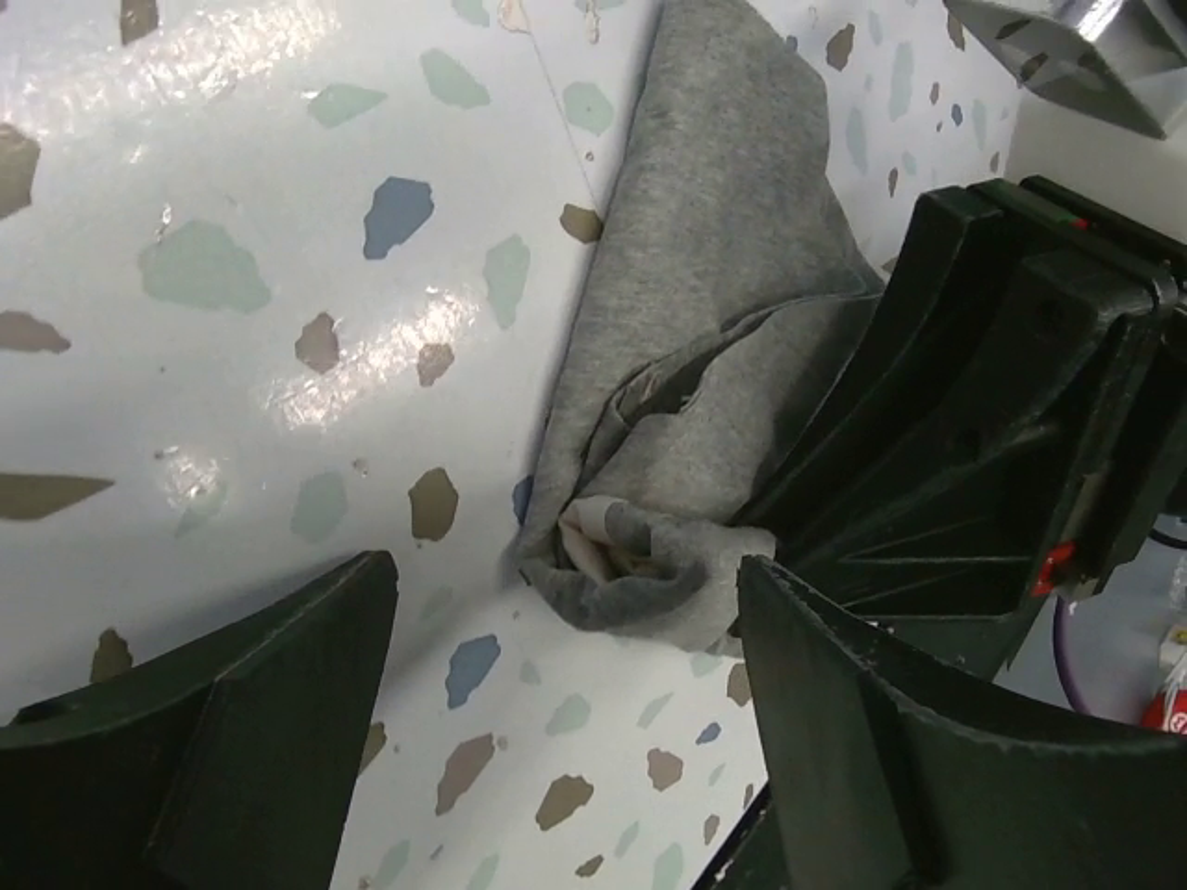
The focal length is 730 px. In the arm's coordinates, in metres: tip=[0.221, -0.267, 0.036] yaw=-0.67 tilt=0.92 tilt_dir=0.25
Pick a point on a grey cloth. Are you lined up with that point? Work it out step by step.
Grey cloth: at (731, 288)
Spot straight below the gripper: (493, 539)
Error right in the picture: about 0.073 m
Error up in the picture: about 0.061 m
Picture right, in the arm's axes = (cos(yaw), sin(yaw)) = (cos(-0.67), sin(-0.67)) = (0.784, -0.621)
Picture up, in the arm's axes = (-sin(yaw), cos(yaw)) = (0.621, 0.784)
Move = error right * picture right + error up * picture up = 0.073 * (0.784, -0.621) + 0.061 * (0.621, 0.784) = (0.095, 0.002) m
New position = tip + move = (0.221, -0.267) + (0.095, 0.002) = (0.316, -0.265) m
Length of the move = sqrt(0.095^2 + 0.002^2) = 0.095 m
Lined up (within 0.02 m)? 0.095 >= 0.02, so no
